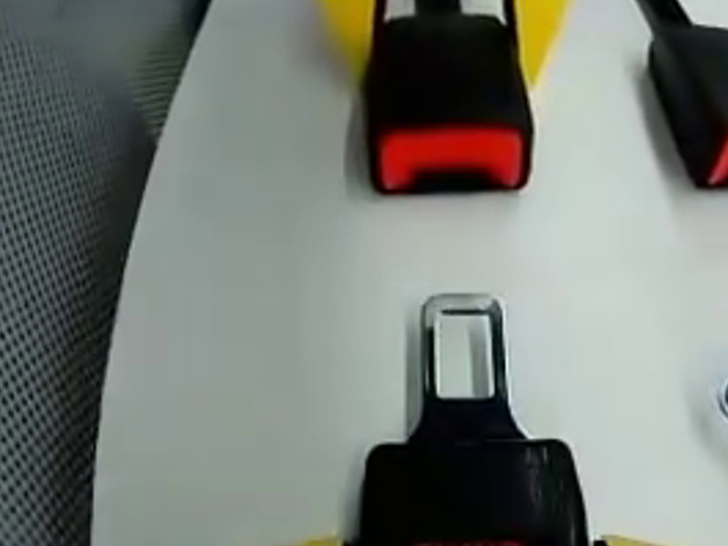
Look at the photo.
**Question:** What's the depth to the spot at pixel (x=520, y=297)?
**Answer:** around 0.163 m

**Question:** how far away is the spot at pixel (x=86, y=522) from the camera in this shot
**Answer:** around 0.156 m

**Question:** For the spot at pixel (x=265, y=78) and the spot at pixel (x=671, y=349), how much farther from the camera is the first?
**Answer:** around 0.081 m

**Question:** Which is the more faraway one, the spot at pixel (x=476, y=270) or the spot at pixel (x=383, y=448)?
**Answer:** the spot at pixel (x=476, y=270)

